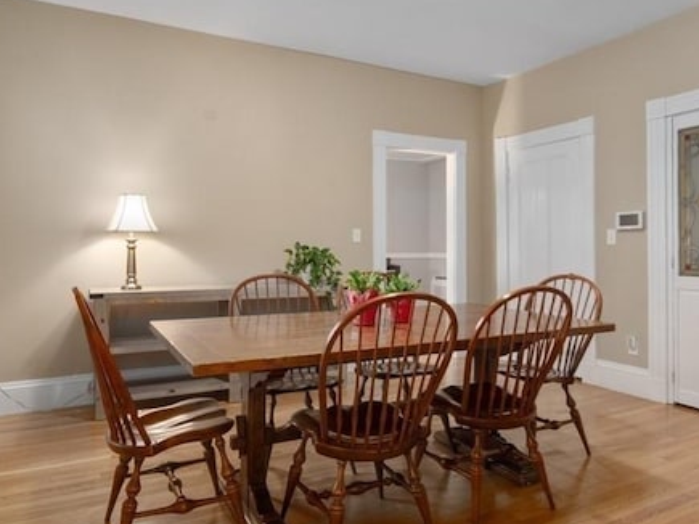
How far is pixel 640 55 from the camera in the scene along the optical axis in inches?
155

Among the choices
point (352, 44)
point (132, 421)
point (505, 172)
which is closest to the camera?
point (132, 421)

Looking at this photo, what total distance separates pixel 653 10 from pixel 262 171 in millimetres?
2901

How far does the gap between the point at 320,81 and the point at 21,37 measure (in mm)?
2100

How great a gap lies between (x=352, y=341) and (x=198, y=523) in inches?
36.9

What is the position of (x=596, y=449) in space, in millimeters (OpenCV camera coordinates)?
(1296, 983, 2853)

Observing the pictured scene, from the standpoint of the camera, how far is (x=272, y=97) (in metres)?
4.29

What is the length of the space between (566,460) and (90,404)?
2.97 metres

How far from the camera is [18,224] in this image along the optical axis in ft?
11.4

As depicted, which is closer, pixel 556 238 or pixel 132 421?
pixel 132 421

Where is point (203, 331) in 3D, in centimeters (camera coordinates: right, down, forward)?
(-59, 28, 221)

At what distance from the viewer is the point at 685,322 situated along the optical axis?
3.69m

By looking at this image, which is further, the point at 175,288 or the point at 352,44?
the point at 352,44

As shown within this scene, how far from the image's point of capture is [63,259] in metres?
3.60

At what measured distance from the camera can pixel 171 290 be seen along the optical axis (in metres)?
3.51

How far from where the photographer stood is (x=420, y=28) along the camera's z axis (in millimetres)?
3948

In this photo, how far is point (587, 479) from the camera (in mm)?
2465

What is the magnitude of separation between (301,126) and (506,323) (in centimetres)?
266

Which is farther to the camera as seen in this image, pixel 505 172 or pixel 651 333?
pixel 505 172

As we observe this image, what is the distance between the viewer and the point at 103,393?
1.73m

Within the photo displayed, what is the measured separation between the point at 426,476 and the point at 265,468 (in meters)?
0.84

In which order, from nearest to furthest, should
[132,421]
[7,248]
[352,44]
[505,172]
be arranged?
[132,421], [7,248], [352,44], [505,172]

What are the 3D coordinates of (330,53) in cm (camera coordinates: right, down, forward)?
(-16, -169, 447)
